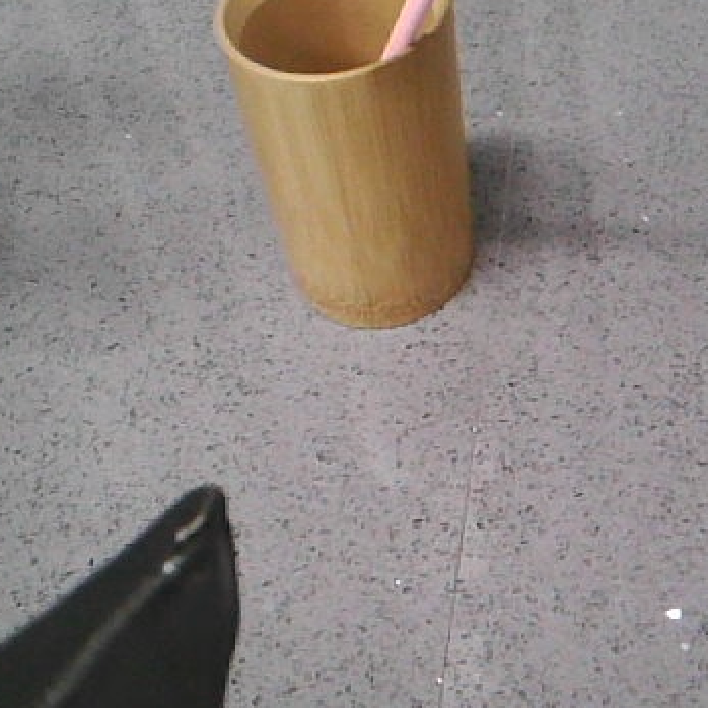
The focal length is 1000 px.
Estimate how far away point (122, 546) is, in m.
0.35
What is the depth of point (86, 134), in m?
0.50
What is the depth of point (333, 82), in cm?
30.8
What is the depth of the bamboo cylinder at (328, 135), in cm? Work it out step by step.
Actual span ≈ 7.5 cm
Endpoints: (252, 142), (464, 123)
Span in pixels = √((464 − 252)² + (142 − 123)²) = 213 px
Depth = focal length × actual span ÷ span in pixels = 1000 × 7.5 ÷ 213 = 35.2 cm
